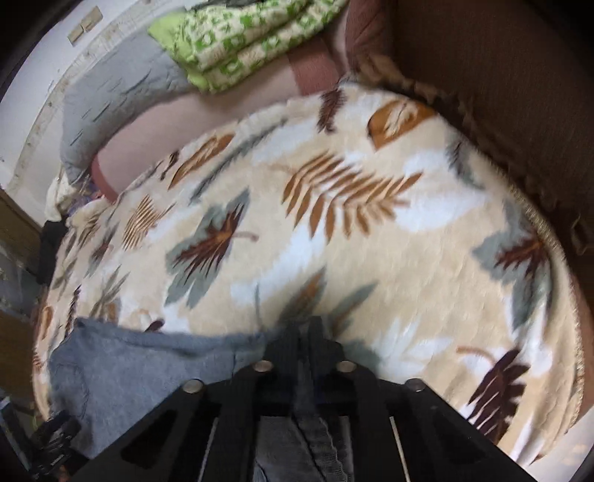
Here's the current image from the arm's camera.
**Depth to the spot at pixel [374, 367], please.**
15.4 cm

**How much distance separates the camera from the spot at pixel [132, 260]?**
32.3 cm

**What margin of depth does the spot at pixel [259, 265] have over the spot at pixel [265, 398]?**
16.9 cm

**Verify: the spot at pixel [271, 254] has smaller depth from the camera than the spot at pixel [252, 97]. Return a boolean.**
true

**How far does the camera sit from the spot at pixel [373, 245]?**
20.7 cm

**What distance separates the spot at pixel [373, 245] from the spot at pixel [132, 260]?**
38.3 cm

